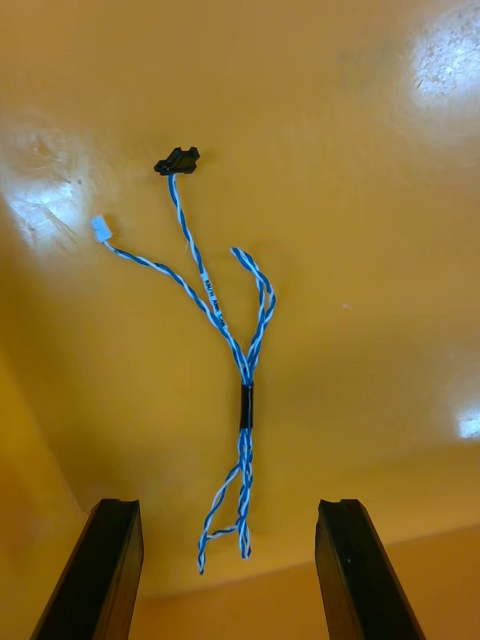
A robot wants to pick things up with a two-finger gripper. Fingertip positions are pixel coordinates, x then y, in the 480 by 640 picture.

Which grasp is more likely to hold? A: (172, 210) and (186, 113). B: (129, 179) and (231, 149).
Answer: B

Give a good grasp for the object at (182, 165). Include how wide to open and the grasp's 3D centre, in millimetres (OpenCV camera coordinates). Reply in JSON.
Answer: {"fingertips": [[130, 174], [230, 159]], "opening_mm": 35, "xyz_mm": [-18, -52, 134]}

